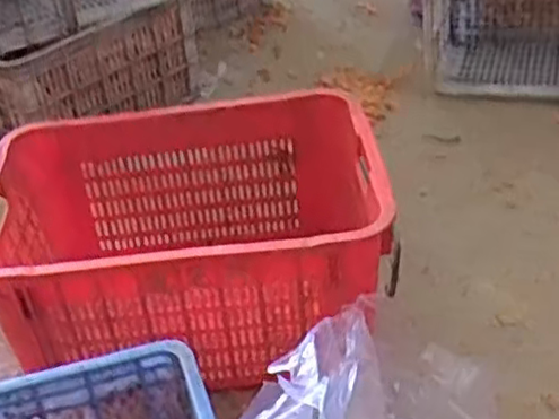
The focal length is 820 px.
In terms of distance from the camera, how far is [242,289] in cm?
112.1

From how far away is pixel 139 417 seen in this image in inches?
39.66

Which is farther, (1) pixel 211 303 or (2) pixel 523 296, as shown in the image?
(2) pixel 523 296

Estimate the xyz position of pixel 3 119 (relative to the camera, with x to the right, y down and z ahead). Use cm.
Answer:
(-66.6, -21.8, 195.6)

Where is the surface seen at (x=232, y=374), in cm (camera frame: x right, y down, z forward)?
(-7.3, 25.3, 124.3)

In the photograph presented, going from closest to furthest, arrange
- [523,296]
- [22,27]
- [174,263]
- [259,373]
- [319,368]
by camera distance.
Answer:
[319,368]
[174,263]
[259,373]
[523,296]
[22,27]

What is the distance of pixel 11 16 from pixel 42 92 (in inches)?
7.16

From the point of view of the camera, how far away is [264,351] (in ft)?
3.990

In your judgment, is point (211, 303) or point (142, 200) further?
point (142, 200)

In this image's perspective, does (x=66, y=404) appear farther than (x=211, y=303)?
No

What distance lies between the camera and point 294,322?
1.179 metres

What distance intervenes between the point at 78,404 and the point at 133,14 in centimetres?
138.6

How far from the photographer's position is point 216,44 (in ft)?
9.134

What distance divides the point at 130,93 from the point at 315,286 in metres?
1.175

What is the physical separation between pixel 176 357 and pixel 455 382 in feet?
1.326

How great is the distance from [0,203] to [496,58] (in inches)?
62.89

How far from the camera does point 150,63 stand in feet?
7.206

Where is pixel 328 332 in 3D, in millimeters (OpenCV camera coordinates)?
(59, 151, 1000)

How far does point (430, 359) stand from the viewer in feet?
3.718

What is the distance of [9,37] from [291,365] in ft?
4.167

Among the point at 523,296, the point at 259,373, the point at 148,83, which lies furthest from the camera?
the point at 148,83

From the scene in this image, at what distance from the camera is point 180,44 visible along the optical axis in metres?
2.292

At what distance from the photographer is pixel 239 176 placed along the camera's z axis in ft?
5.083
